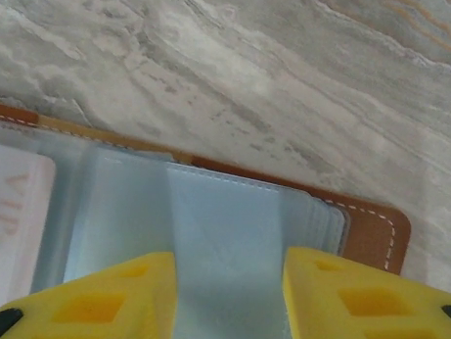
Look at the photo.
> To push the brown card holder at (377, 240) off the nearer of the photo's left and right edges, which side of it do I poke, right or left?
left
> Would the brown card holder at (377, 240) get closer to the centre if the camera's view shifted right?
yes
